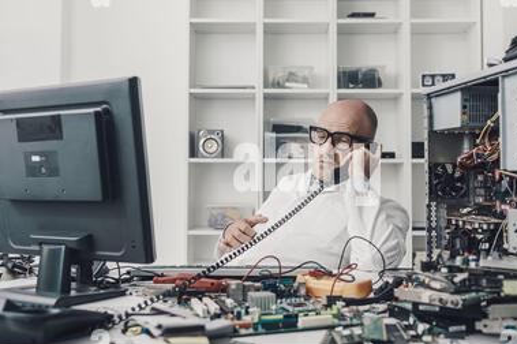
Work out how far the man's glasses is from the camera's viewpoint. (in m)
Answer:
2.61 m
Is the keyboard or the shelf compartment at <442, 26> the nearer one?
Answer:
The keyboard
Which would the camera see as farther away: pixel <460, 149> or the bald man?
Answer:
The bald man
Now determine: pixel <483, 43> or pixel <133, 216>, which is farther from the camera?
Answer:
Pixel <483, 43>
